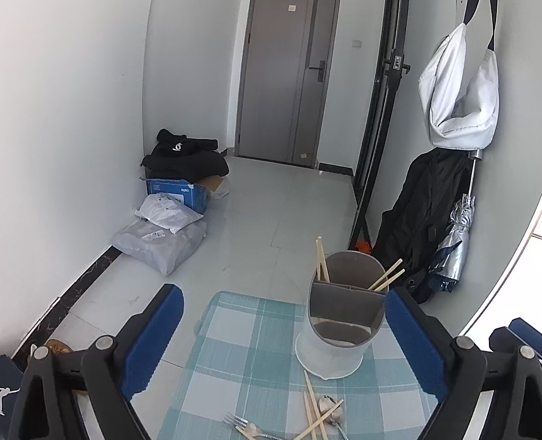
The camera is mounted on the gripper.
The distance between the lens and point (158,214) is 1212 mm.
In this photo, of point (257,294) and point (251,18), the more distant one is point (251,18).
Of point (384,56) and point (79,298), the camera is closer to point (79,298).
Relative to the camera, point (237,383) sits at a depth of 330 mm.
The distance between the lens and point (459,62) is 373 mm.
